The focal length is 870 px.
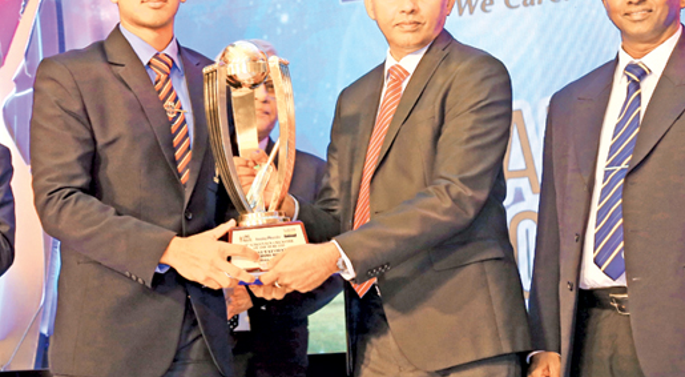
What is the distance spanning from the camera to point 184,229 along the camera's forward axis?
2.34 m

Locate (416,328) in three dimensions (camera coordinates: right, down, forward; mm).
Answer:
(193, 365, 2298)

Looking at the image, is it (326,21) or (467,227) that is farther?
(326,21)

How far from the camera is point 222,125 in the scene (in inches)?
90.1

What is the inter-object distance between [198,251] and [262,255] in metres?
0.17

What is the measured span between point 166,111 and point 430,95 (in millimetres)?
735

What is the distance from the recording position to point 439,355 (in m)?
2.26

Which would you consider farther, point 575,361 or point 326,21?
point 326,21

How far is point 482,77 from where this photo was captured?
240cm

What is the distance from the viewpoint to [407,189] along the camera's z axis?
2.41 meters

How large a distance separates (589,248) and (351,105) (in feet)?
2.66

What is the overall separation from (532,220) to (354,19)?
50.1 inches

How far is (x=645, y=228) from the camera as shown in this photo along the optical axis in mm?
2288

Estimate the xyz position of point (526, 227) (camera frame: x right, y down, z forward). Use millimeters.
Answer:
(838, 175, 4043)

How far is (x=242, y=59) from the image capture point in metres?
2.33

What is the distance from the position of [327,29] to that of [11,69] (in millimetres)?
1859

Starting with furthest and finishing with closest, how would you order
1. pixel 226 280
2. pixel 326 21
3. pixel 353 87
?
pixel 326 21
pixel 353 87
pixel 226 280

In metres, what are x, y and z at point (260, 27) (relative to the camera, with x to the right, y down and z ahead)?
(-0.41, -0.81, 4.30)

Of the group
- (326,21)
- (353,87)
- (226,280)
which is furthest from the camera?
(326,21)

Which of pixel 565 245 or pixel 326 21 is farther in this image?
pixel 326 21

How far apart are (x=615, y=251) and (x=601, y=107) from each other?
0.44 meters

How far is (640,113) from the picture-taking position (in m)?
2.42

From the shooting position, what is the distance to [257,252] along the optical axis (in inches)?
87.2
